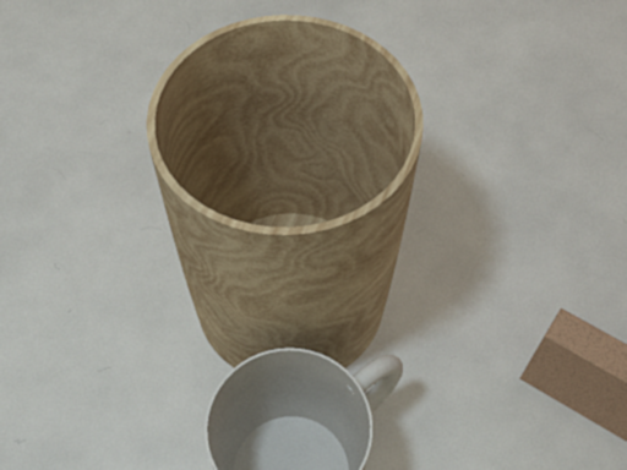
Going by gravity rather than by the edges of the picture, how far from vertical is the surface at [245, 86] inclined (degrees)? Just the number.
0
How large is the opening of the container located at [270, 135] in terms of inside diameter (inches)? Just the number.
4.5
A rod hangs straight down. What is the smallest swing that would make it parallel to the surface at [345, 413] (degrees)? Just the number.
5
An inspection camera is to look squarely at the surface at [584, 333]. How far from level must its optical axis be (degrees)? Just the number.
90
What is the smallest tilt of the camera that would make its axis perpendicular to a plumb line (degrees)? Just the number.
60
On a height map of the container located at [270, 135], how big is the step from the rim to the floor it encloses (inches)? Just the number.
6.6
